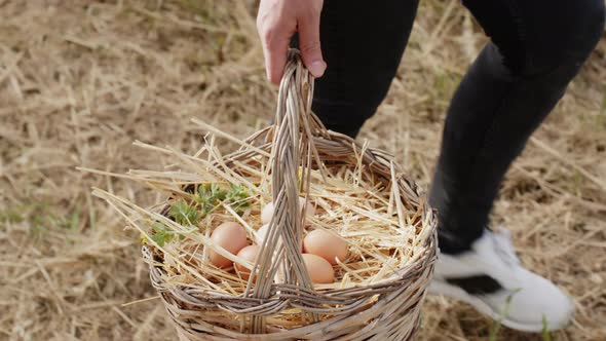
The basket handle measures 4 centimeters across.
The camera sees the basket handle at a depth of 123 centimeters.
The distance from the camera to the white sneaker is 170 centimeters.
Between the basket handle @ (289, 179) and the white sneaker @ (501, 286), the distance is 60 centimeters.
